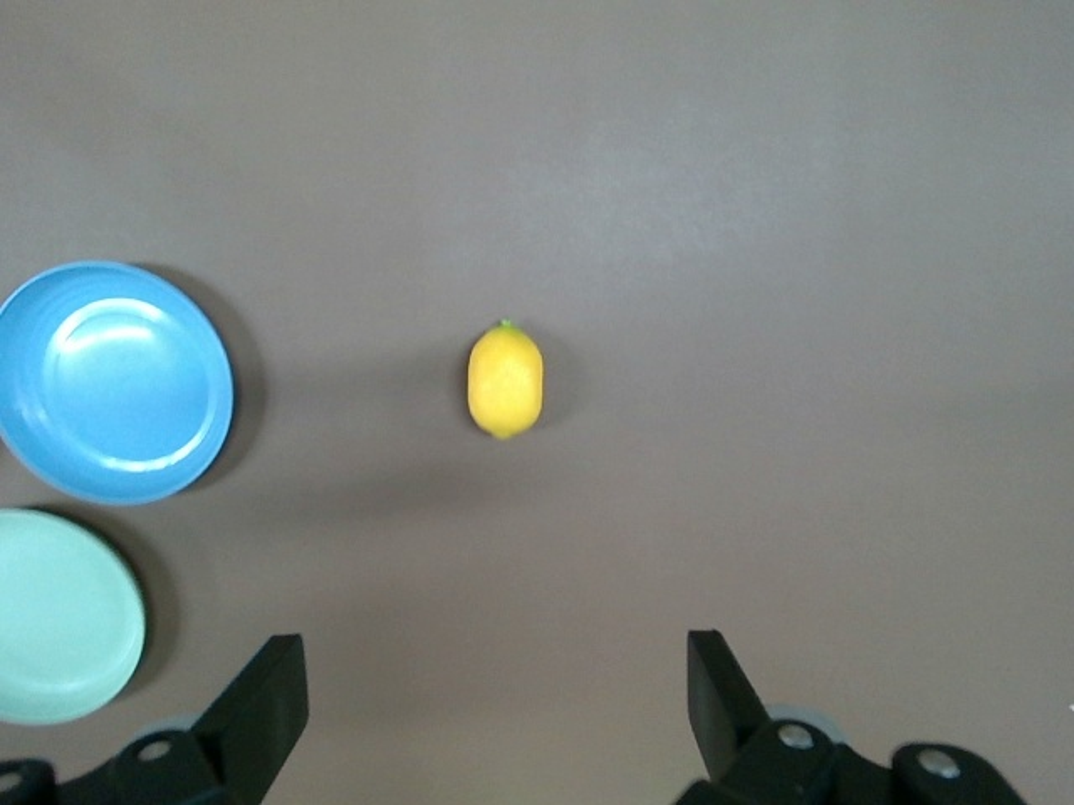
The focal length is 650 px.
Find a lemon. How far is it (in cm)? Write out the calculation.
Position in the image: (507, 381)
Edge pixels: (505, 321), (505, 438)
Size in pixels = 438 - 321 = 117 px
True size ≈ 9.3 cm
Depth = focal length * true size / size in pixels = 650 * 9.3 / 117 = 51.7 cm
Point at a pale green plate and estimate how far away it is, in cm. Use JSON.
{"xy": [61, 614], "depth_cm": 57.9}
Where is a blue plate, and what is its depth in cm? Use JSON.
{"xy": [113, 381], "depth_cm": 54.4}
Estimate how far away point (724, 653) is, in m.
0.14
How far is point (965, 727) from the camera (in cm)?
62.1
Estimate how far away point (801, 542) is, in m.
0.58
